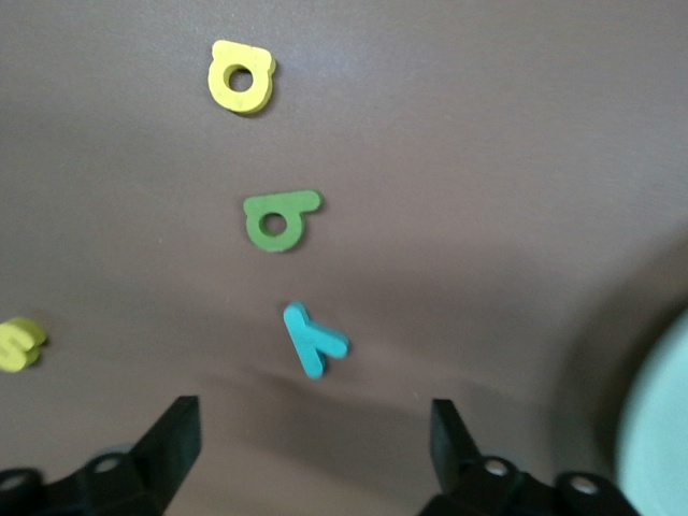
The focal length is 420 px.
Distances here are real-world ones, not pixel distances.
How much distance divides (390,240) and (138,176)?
0.376 ft

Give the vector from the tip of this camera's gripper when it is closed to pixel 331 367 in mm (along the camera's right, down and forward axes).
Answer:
(4, -9, 32)

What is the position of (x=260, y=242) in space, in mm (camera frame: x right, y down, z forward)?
(-37, -7, 178)

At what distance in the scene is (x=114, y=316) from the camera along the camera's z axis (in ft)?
0.65

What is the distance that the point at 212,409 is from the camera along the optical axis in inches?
8.05

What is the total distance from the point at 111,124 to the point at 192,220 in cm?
5.3

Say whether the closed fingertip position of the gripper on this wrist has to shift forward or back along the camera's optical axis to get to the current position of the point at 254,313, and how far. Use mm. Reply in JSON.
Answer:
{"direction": "forward", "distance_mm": 28}

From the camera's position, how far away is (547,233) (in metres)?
0.17

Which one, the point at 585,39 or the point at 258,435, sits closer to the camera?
the point at 585,39

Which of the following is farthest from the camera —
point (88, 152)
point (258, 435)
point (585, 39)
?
point (258, 435)

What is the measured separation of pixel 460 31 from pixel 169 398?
0.21 metres

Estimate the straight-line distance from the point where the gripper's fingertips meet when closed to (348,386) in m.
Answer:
0.04

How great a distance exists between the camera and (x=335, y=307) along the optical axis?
18.9cm

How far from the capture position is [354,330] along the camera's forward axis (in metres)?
0.19

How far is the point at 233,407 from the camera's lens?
203 mm

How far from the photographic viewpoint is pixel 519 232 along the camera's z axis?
176 mm

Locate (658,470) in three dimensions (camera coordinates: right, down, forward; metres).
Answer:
(0.140, 0.094, 0.185)

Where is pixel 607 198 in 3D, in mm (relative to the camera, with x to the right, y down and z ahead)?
(108, -25, 170)

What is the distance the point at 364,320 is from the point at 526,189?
8.9 cm

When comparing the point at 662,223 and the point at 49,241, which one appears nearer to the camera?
the point at 662,223

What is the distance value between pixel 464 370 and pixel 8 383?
22.7 centimetres

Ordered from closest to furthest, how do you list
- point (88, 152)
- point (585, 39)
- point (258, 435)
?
point (585, 39) → point (88, 152) → point (258, 435)

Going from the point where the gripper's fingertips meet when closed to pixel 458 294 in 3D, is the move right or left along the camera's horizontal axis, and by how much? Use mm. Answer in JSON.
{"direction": "right", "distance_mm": 60}

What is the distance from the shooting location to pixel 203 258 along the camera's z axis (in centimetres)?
18.8

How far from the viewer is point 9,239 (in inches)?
7.58

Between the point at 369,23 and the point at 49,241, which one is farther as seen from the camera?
the point at 49,241

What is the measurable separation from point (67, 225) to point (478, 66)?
19.2 cm
